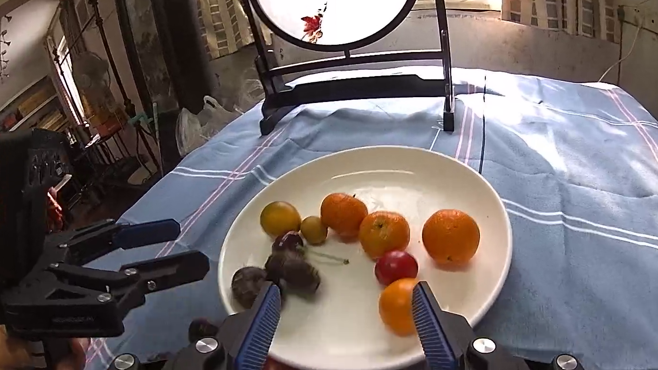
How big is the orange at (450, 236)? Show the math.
Physical size ≈ 4.3 cm
Opposite edges: (450, 209), (450, 265)
Apparent size = 265 - 209 = 56 px
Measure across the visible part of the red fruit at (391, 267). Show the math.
Physical size ≈ 3.2 cm
Opposite edges: (375, 272), (416, 260)
Apparent size = sqrt((416 - 375)^2 + (272 - 260)^2) = 43 px
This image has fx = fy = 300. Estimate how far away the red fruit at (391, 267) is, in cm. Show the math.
Distance = focal length * physical size / apparent size = 300 * 3.2 / 43 = 22.3 cm
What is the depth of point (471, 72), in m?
0.579
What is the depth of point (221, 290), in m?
0.219
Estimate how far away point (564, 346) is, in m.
0.148
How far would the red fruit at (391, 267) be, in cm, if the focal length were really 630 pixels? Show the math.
Distance = focal length * physical size / apparent size = 630 * 3.2 / 43 = 46.9 cm
